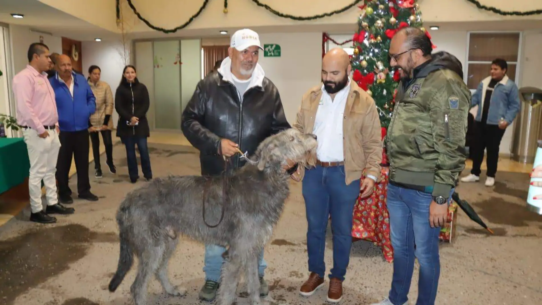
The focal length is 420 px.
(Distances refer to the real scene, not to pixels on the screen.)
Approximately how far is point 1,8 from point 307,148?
21.9 feet

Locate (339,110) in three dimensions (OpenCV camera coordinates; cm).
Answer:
(49, -30, 301)

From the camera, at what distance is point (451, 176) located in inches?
89.3

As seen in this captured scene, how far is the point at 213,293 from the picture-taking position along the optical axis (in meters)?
3.20

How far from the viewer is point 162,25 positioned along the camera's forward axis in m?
10.7

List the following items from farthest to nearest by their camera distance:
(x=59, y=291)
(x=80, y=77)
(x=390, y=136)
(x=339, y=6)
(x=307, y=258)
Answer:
(x=339, y=6) > (x=80, y=77) > (x=307, y=258) > (x=59, y=291) > (x=390, y=136)

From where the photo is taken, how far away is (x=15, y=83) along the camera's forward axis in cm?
458

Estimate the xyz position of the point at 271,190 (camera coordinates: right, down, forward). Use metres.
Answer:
(0.00, 0.25, 2.70)

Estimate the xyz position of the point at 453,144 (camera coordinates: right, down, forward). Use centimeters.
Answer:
(97, -4, 222)

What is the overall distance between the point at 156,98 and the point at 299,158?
10.9 m

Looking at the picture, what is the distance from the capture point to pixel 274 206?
107 inches

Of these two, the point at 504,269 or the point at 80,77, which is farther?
the point at 80,77

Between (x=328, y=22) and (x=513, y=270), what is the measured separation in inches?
276

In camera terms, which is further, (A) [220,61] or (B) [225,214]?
(A) [220,61]

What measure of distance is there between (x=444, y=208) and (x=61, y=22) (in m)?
8.80

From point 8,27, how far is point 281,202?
857cm

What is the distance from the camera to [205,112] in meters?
3.06

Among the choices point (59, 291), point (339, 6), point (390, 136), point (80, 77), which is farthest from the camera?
point (339, 6)

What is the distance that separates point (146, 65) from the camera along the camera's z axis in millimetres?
12711

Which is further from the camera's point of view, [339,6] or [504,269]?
[339,6]

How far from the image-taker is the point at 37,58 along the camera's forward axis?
4695 mm

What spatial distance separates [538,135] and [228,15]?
24.1 feet

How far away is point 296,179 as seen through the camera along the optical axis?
2.97 metres
